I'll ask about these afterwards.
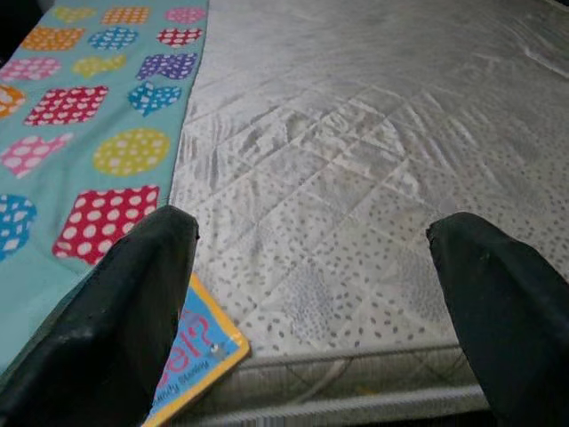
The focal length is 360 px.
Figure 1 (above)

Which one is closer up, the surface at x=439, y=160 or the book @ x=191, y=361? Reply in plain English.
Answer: The book @ x=191, y=361, I think.
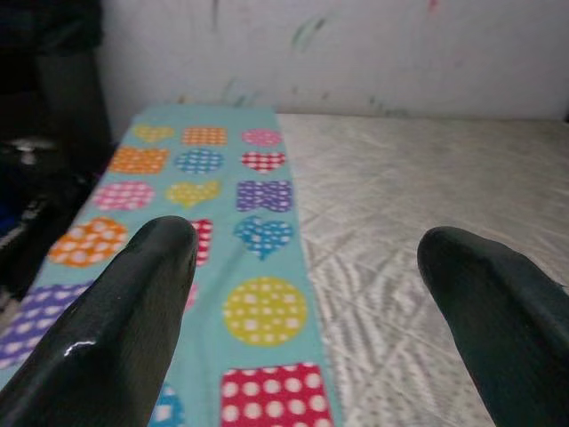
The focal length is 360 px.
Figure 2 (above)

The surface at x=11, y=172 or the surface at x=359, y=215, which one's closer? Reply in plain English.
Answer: The surface at x=359, y=215, I think.
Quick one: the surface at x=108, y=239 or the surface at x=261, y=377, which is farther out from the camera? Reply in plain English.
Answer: The farther one is the surface at x=108, y=239.
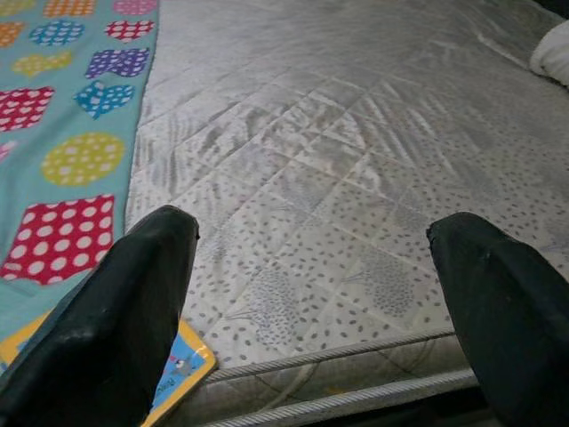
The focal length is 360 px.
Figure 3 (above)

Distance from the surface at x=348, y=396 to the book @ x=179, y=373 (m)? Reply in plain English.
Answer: About 0.213 metres.
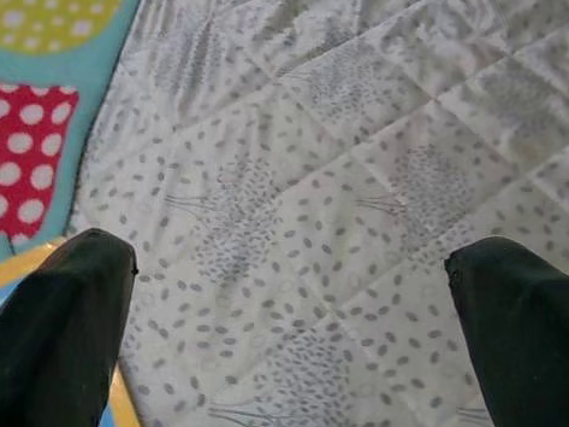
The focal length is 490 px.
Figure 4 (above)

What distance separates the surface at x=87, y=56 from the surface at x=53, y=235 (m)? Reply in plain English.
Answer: ~0.181 metres
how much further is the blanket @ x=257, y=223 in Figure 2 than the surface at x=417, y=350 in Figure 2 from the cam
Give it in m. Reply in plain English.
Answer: It's 0.229 metres deeper.
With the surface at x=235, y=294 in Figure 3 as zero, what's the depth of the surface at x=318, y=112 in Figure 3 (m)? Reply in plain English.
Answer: by 0.284 metres
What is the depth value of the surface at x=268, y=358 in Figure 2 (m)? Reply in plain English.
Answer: 0.520 metres.
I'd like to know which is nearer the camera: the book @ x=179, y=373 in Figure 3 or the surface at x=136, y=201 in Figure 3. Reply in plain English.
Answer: The book @ x=179, y=373 in Figure 3 is the nearer one.
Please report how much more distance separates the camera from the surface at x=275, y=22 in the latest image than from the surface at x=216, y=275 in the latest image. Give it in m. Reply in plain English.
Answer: 0.124 metres behind.
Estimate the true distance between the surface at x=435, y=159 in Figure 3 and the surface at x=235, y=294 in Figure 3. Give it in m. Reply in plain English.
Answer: Somewhere around 0.454 metres.
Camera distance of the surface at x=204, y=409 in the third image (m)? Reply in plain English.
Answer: 0.415 metres from the camera.
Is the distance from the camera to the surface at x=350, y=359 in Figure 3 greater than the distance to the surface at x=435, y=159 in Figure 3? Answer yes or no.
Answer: no
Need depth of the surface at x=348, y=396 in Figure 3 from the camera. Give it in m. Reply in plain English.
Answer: Close to 0.457 metres.
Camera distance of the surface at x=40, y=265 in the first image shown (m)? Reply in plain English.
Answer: The camera is 0.498 metres from the surface at x=40, y=265 in the first image shown.
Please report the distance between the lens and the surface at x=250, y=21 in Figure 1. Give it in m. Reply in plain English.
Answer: Roughly 1.161 metres.
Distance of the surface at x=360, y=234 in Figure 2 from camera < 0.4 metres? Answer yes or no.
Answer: no
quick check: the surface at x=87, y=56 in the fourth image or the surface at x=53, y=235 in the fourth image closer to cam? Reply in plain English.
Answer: The surface at x=53, y=235 in the fourth image, by the look of it.
